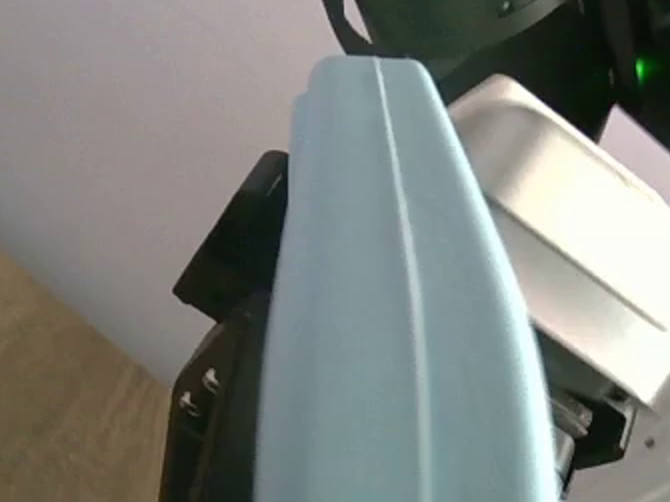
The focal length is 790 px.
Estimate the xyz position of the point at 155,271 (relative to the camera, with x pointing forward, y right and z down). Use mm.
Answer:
(703, -160, 18)

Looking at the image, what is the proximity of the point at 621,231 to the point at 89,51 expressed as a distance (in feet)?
2.020

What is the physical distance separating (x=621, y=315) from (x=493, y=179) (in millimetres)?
23

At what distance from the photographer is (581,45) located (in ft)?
0.706

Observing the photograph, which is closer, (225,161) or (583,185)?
(583,185)

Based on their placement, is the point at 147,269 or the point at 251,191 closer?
the point at 251,191

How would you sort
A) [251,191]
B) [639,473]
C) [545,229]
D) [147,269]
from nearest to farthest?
[545,229]
[251,191]
[639,473]
[147,269]

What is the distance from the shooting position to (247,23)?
63.3 cm

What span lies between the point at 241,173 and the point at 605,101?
0.477 meters

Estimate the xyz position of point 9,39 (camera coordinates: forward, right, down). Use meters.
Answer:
(0.643, -0.261, -0.170)

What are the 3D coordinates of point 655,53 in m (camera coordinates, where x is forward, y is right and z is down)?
(0.206, 0.085, -0.052)

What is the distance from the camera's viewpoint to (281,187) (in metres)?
0.152

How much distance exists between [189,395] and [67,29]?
0.545 meters

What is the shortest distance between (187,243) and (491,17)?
1.765ft

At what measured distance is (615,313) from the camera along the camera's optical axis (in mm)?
95

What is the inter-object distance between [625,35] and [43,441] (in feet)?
1.492

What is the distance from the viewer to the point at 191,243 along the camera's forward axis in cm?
69.4

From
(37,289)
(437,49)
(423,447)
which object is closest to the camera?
(423,447)

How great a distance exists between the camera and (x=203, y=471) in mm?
142

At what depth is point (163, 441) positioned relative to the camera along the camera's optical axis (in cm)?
61.6

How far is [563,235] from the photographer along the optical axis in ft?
0.310

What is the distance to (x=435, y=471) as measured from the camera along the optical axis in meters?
0.058

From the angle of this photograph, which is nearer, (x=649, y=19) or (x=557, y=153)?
(x=557, y=153)
